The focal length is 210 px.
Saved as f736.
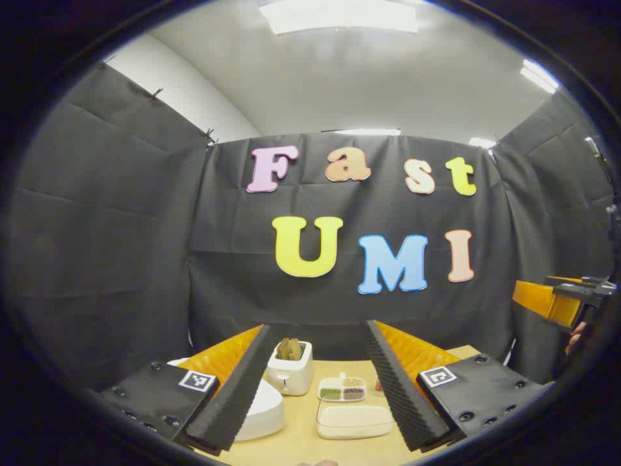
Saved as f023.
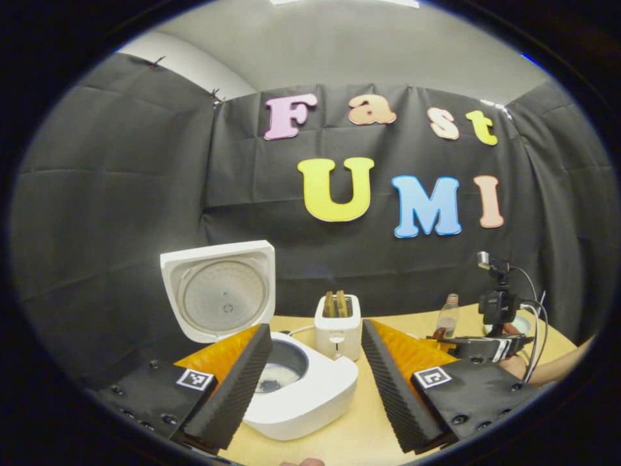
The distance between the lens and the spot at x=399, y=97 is 82.9 centimeters.
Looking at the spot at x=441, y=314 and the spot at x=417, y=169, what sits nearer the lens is the spot at x=441, y=314.
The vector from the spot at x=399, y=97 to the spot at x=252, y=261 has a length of 118.5 centimeters.
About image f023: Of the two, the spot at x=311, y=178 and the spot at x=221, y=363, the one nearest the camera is the spot at x=221, y=363.
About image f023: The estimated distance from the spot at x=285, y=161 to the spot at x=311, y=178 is 16.9 centimeters.
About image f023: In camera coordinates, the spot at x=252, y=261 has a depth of 44.7 centimeters.
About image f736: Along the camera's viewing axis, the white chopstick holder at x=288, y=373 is 52.5 centimeters out.
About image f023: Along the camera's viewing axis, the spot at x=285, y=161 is 94.4 centimeters out.
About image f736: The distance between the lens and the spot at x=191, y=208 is 110.6 centimeters.
